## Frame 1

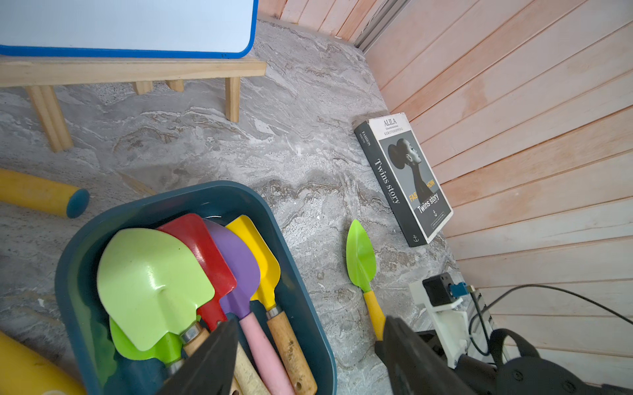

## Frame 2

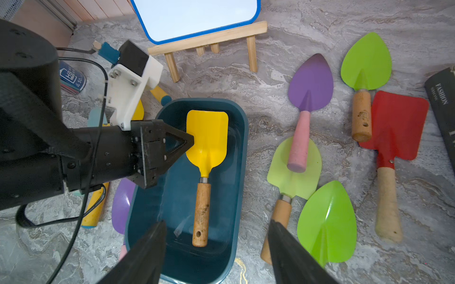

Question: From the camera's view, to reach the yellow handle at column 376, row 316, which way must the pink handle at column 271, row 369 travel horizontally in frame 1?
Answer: right

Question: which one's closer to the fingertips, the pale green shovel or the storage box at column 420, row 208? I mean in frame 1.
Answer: the pale green shovel

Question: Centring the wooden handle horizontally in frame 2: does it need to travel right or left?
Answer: left

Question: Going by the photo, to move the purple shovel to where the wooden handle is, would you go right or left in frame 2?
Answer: right

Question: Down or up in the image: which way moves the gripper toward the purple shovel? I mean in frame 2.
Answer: up

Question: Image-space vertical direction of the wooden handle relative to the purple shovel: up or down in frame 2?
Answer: down

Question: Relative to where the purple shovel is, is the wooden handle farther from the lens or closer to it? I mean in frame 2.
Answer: closer

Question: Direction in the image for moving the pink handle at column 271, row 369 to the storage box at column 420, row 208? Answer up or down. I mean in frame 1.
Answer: up

